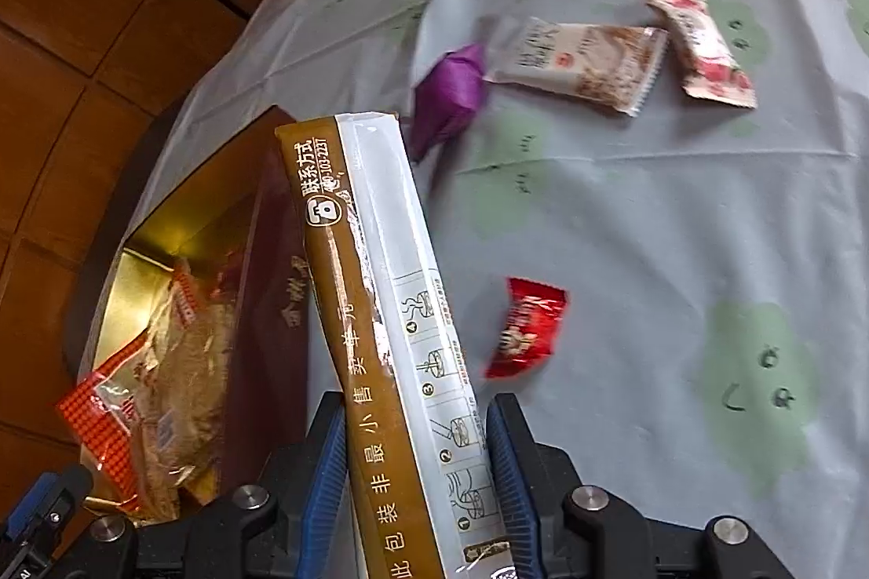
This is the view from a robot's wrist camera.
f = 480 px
Please state whether the purple candy near 447,92 is down or up from the tin near 169,231 in the image frame. Answer: up
To get to the purple candy near 447,92 in this view, which way must the pink rose-print pack near 700,45 slide, left or right? Answer: left
in the image, relative to the tin near 169,231, is the white snack pack near 577,63 left or right? Answer: right
